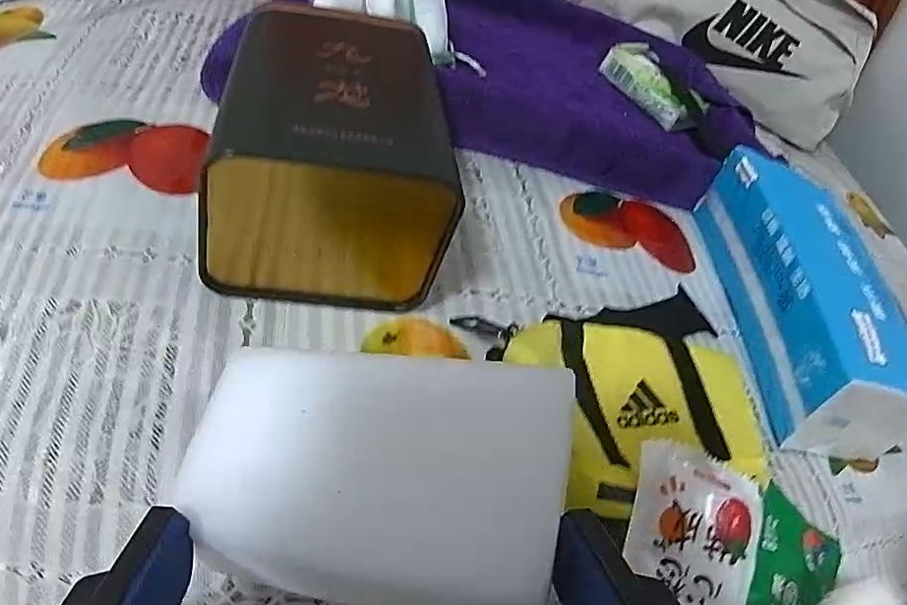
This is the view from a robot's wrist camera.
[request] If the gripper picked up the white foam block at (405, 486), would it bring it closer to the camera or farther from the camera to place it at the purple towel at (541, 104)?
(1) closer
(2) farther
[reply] 2
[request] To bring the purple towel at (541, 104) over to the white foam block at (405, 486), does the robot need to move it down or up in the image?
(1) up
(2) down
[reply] 2
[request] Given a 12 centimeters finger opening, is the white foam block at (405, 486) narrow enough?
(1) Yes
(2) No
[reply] 1
